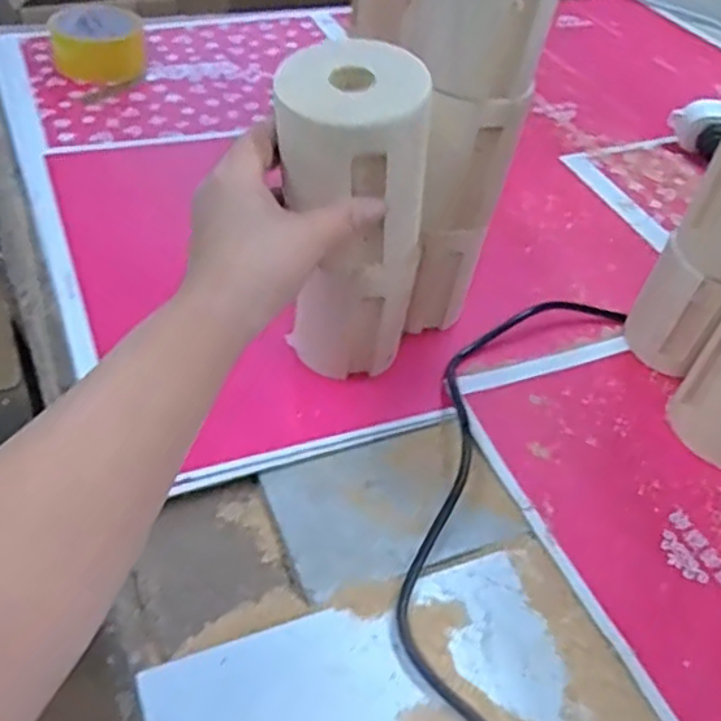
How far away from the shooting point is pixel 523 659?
0.429 meters

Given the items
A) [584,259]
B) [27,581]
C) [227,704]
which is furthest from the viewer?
[584,259]

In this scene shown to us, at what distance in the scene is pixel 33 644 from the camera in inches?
10.17

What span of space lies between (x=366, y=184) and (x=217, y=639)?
0.261 meters

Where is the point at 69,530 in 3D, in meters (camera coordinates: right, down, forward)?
(-0.106, 0.062, 0.275)

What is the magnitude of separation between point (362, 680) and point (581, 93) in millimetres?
787

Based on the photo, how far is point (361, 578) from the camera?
454mm

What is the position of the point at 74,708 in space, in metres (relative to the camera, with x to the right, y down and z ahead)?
(-0.381, 0.464, 1.009)

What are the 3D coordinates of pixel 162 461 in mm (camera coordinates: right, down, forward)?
(-83, 42, 315)

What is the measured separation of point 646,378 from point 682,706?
25.8cm

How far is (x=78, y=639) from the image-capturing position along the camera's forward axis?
283 millimetres

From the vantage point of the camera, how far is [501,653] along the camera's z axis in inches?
16.89

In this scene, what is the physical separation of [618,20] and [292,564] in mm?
976

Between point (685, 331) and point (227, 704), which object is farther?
point (685, 331)

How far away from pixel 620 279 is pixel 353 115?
39.5cm

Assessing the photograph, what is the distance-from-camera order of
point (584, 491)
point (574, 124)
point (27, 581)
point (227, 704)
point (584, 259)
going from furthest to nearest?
point (574, 124) → point (584, 259) → point (584, 491) → point (227, 704) → point (27, 581)

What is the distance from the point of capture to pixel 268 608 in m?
0.434

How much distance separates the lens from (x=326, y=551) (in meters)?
0.464

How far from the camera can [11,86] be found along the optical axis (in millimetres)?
830

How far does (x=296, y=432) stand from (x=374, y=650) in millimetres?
159

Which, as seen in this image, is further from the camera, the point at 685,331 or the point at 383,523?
the point at 685,331

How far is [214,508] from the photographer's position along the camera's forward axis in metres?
0.476
